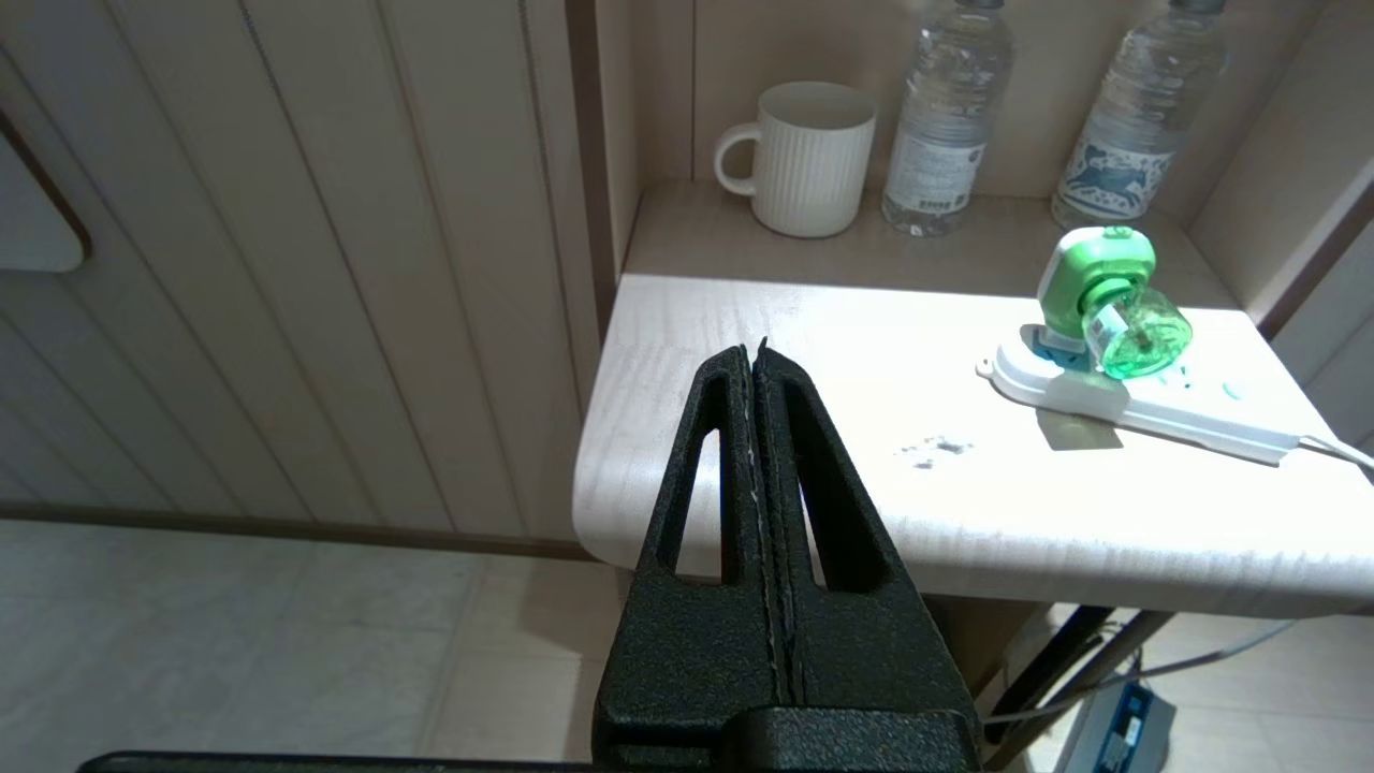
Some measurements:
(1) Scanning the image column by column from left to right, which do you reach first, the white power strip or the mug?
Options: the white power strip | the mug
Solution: the mug
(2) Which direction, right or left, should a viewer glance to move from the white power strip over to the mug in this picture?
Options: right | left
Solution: left
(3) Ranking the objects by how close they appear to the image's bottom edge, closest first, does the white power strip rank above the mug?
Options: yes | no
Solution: yes
